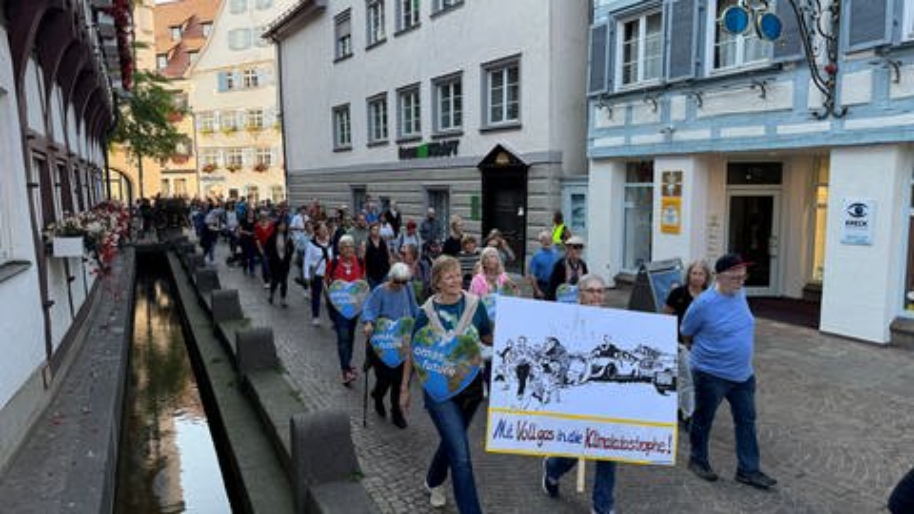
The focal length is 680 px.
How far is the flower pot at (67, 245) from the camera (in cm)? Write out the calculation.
Endpoints: (52, 248), (85, 248)
Actual size: about 36.7 cm
Apparent size = 85 - 52 = 33 px
Distance = focal length * actual size / apparent size = 680 * 36.7 / 33 = 756.2 cm
